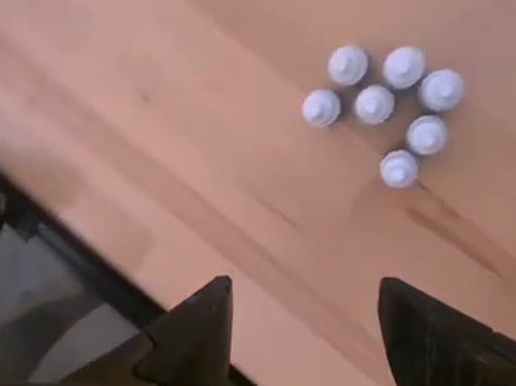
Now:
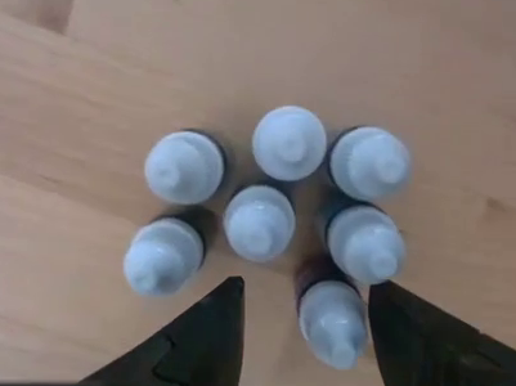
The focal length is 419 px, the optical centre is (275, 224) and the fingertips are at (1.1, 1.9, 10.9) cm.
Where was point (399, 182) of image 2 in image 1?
[452, 100]
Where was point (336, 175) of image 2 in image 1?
[421, 90]
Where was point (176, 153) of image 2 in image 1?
[348, 54]
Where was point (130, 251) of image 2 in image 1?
[310, 97]
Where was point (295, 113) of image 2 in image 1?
[410, 50]
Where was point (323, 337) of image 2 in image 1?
[386, 169]
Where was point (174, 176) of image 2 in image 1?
[342, 65]
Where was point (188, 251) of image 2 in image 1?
[335, 106]
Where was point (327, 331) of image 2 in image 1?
[391, 169]
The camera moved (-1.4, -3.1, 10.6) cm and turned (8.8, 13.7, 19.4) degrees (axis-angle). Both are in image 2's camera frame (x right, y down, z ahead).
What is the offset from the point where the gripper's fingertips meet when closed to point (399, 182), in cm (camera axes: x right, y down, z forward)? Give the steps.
In image 1: (452, 100)
Lens distortion: small
With the camera's turn undone = (452, 100) rotated by (-8.8, -13.7, -19.4) degrees = (305, 141)
Shift in x = 305 − 399 = -94 px
Pixels from centre = 305 − 275 = 30 px
Depth = (focal length × move right − pixels from centre × move ahead) / shift = (419 × (-1.4) − 30 × 10.6) / (-94) = (-586.6 − 318) / (-94) = -904.6 / (-94) = 9.6 cm
Right of the camera = (x − centre x) × depth / focal length = (399 − 275) × 9.6 / 419 = 2.8 cm
Down from the camera = (y − centre y) × depth / focal length = (182 − 224) × 9.6 / 419 = -1.0 cm
From the fingertips = (right, down, depth) − fingertips = (2.8, -1.0, 9.6) − (1.1, 1.9, 10.9) = (1.7, -2.9, -1.3) cm
Between the fingers? no
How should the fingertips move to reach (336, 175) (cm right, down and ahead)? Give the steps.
In image 1: (421, 90)
Lens distortion: small
With the camera's turn undone = (421, 90) rotated by (-8.8, -13.7, -19.4) degrees = (276, 140)
Shift in x = 276 − 336 = -60 px
Pixels from centre = 276 − 275 = 1 px
Depth = (focal length × move right − pixels from centre × move ahead) / shift = (419 × (-1.4) − 1 × 10.6) / (-60) = (-586.6 − 10.6) / (-60) = -597.2 / (-60) = 10.0 cm
Right of the camera = (x − centre x) × depth / focal length = (336 − 275) × 10.0 / 419 = 1.5 cm
Down from the camera = (y − centre y) × depth / focal length = (175 − 224) × 10.0 / 419 = -1.2 cm
From the fingertips = (right, down, depth) − fingertips = (1.5, -1.2, 10.0) − (1.1, 1.9, 10.9) = (0.4, -3.1, -0.9) cm
Between the fingers? no
